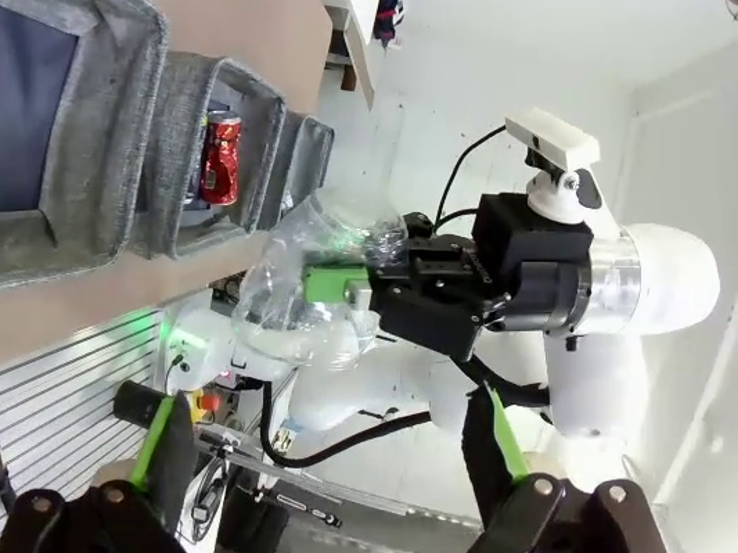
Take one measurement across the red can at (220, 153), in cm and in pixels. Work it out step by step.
Physical size ~ 12.9 cm
Edges: (217, 204), (223, 112)
Apparent size = sqrt((223 - 217)**2 + (204 - 112)**2) = 92 px
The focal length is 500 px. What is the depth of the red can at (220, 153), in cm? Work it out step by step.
Distance from the camera = focal length * physical size / apparent size = 500 * 12.9 / 92 = 70.1 cm
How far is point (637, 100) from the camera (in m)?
2.939
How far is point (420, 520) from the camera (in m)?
3.953
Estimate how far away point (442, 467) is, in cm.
389.2
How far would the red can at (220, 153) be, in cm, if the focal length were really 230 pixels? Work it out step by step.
Distance from the camera = focal length * physical size / apparent size = 230 * 12.9 / 92 = 32.2 cm
